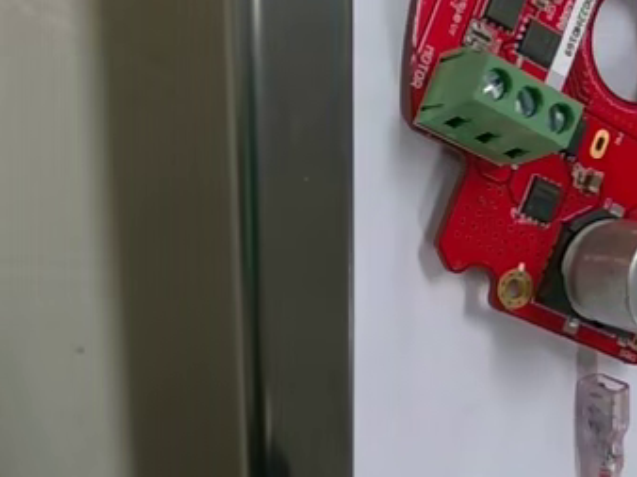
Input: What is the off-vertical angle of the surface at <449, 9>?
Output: 84 degrees
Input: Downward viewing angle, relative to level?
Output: 60 degrees
